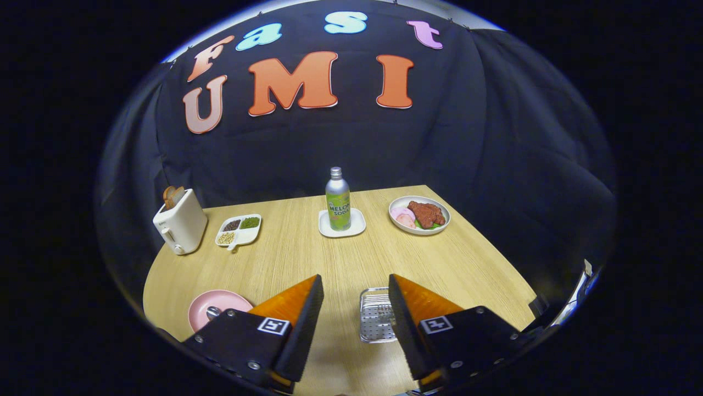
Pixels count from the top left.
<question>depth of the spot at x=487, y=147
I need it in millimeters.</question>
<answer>597 millimeters</answer>
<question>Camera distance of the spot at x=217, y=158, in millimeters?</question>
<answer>634 millimeters</answer>
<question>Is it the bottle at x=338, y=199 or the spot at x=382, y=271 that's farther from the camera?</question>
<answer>the bottle at x=338, y=199</answer>
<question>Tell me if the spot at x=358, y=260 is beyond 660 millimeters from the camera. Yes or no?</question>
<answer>no</answer>
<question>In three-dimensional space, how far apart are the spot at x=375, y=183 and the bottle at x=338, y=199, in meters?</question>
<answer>0.410 meters</answer>
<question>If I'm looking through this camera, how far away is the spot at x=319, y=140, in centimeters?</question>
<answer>67.2 centimeters</answer>
